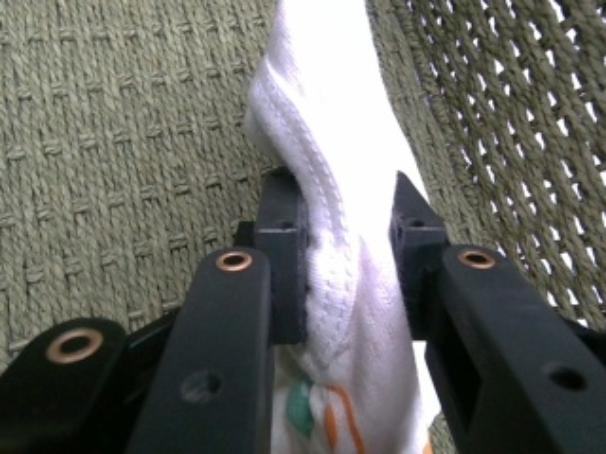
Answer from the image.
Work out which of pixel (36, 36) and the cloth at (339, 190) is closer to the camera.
the cloth at (339, 190)

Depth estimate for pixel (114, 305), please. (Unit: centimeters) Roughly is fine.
15 cm

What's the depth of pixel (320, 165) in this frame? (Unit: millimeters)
91 mm

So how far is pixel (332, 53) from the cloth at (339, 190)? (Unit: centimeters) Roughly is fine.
3 cm

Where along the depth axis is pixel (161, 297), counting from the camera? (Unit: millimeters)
157 mm

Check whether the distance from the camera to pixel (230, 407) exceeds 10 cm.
nope

